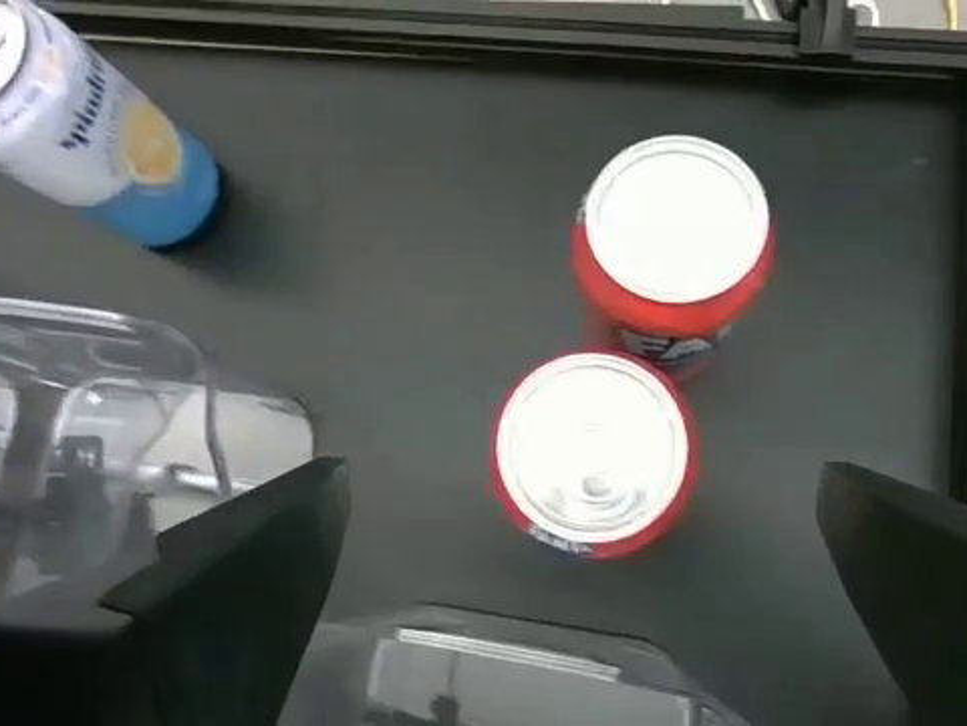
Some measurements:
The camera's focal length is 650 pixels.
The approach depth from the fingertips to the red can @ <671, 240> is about 11 cm.
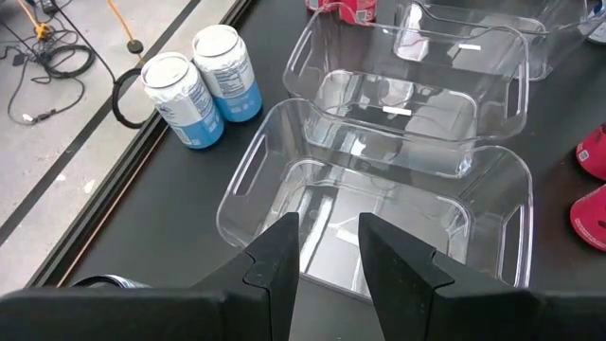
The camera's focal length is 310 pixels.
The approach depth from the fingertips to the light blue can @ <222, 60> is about 28 cm.
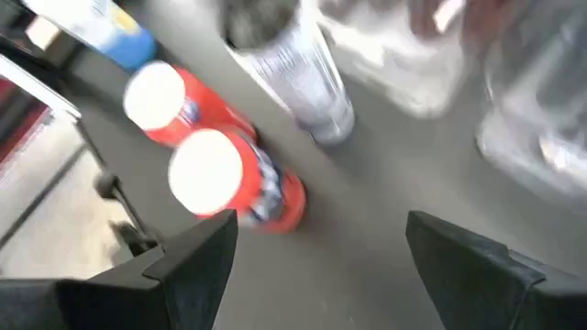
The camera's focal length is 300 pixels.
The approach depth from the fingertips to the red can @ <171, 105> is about 15 cm.
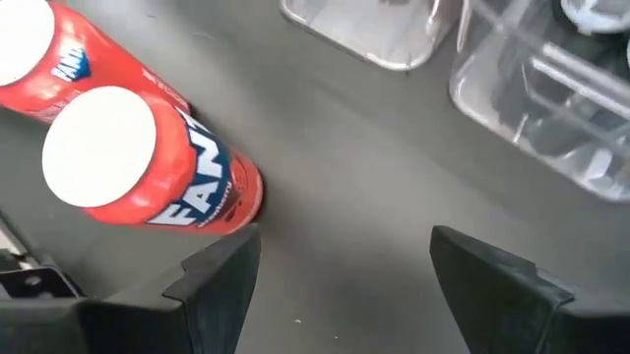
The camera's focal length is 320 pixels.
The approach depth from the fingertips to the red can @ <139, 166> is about 3 cm.
